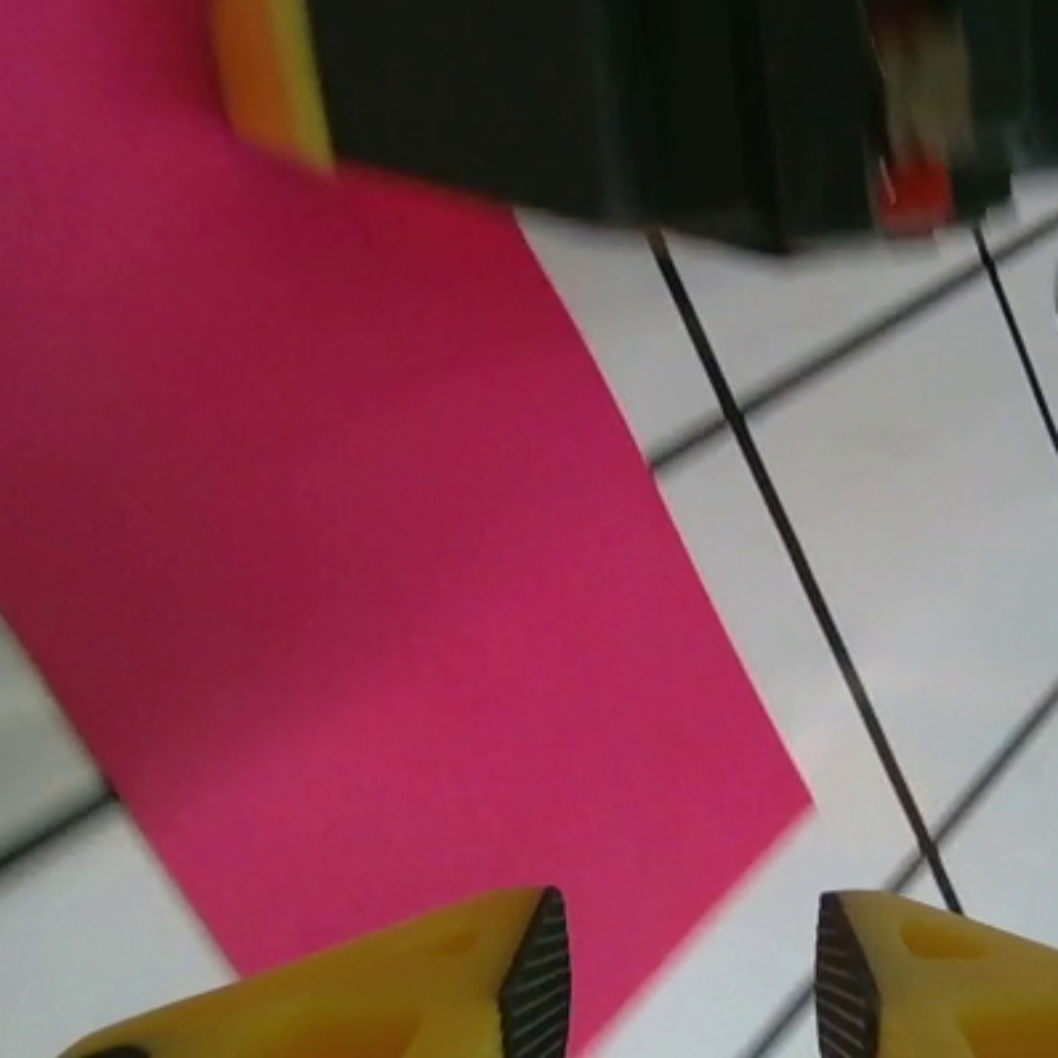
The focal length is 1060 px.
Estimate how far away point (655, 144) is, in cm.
10.9
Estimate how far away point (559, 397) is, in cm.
17.5
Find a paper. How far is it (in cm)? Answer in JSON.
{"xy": [315, 578], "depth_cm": 14.7}
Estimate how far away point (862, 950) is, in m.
0.08
